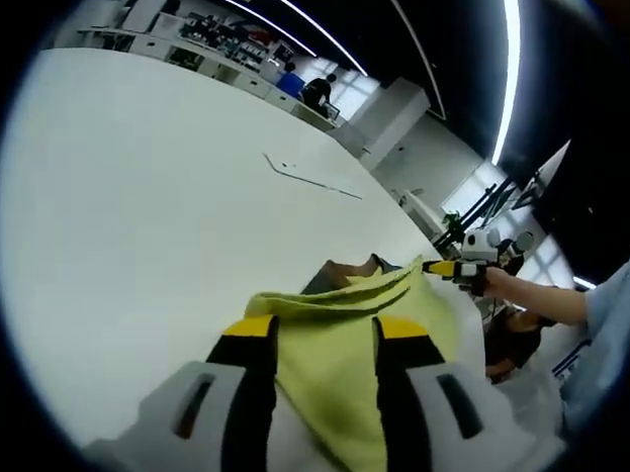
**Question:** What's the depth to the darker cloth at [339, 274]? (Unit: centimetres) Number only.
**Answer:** 23.1

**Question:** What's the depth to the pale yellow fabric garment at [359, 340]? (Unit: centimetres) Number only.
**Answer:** 17.8

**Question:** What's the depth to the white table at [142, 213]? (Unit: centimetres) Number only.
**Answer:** 12.9

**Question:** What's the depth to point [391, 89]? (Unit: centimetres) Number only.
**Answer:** 354.0

